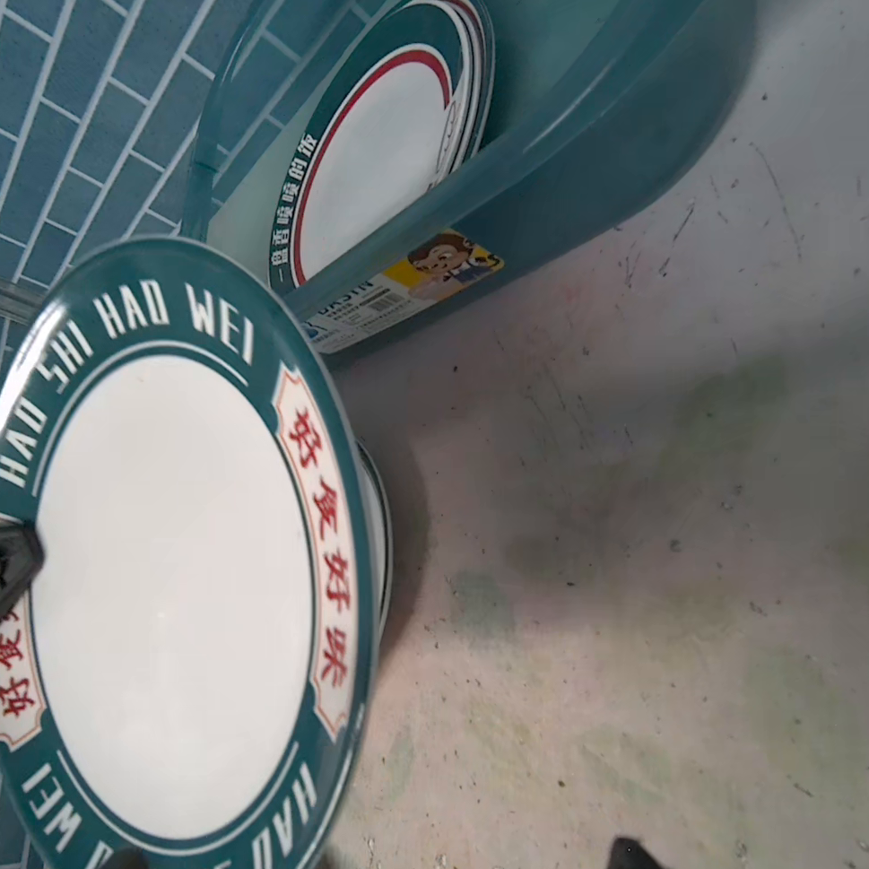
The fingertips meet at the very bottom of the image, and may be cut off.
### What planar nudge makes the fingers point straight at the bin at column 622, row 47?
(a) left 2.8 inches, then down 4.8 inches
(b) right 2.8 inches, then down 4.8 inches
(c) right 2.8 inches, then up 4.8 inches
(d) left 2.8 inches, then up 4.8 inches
c

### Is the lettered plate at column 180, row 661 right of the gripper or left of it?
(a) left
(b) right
a

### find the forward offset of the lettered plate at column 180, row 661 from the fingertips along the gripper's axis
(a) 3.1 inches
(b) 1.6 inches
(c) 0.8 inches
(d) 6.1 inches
a

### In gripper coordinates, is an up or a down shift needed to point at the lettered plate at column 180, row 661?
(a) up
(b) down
b

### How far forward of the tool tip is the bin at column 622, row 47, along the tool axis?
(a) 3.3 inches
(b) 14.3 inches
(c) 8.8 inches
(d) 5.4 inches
d

